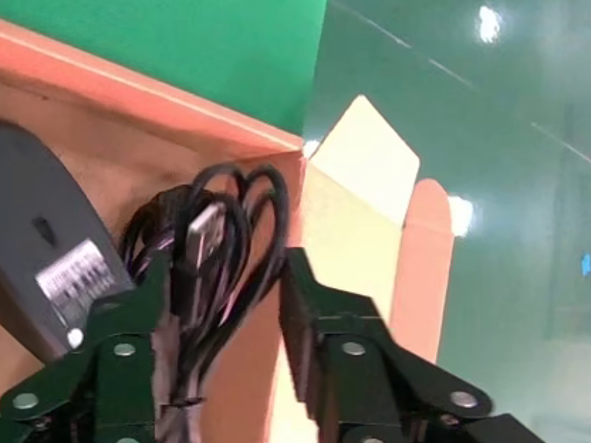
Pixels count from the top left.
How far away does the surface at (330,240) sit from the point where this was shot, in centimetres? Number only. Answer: 39.3
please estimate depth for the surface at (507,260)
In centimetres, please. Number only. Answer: 163.9
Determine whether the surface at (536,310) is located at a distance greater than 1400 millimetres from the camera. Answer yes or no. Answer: Yes.
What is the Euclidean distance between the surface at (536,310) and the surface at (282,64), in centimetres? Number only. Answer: 157.2
